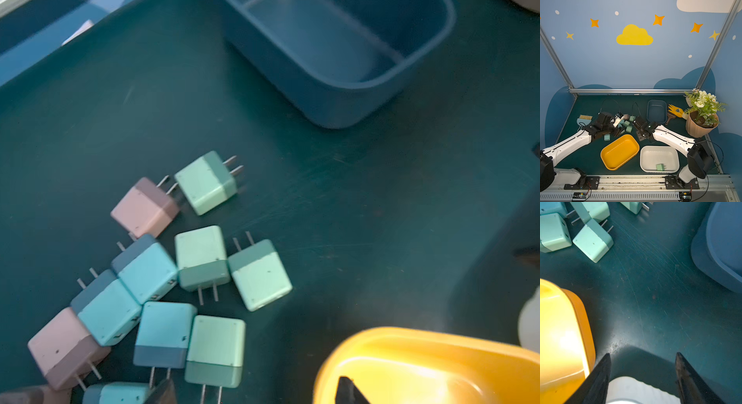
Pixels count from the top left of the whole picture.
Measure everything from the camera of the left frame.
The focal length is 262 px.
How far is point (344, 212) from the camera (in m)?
0.247
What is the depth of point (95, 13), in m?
0.346
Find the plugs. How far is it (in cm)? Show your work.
Pixel: (146, 268)
Edge pixels: (129, 247), (164, 293)
Size in the image = sqrt((164 - 129)^2 + (293 - 247)^2) = 58 px
Real size: about 4.7 cm
Distance from the camera = focal length * real size / size in the image = 262 * 4.7 / 58 = 21.2 cm
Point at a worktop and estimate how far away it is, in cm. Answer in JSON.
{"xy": [372, 223], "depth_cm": 24.3}
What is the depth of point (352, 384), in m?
0.086
